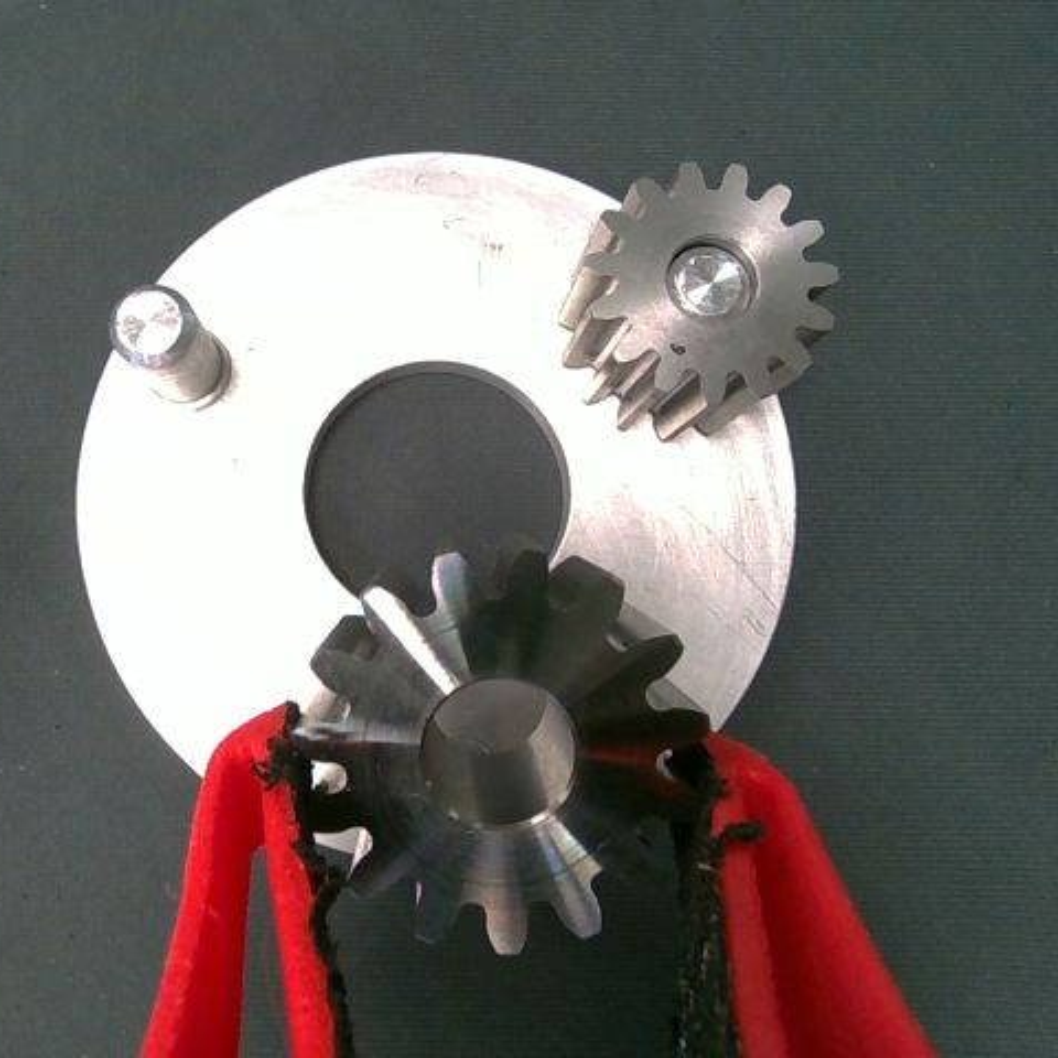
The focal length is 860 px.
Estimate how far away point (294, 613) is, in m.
0.161
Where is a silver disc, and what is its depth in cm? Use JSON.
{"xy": [437, 254], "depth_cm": 16.7}
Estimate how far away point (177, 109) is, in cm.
17.9
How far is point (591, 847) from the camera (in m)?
0.086
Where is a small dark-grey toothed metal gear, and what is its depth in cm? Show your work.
Position in the image: (691, 314)
Endpoints: (607, 213), (782, 387)
Size in the image = √((782 − 607)² + (387 − 213)²) = 247 px
Physical size ≈ 4.1 cm
Distance = focal length × physical size ÷ size in the image = 860 × 4.1 ÷ 247 = 14.3 cm
